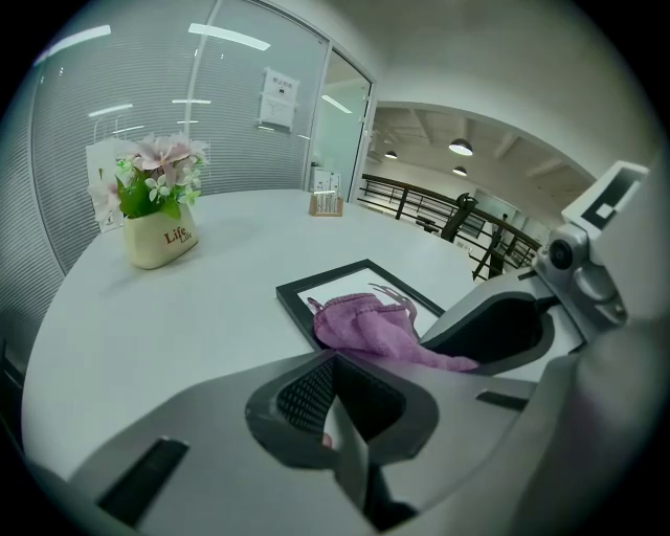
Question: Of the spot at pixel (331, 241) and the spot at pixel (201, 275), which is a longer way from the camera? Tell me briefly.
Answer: The spot at pixel (331, 241) sits farther back.

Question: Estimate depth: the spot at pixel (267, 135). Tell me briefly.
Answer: 41.2 inches or so.

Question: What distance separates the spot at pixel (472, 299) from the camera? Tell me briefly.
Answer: Maybe 4.0 inches.

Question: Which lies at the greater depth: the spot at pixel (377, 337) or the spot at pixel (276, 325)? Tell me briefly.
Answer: The spot at pixel (276, 325), by depth.

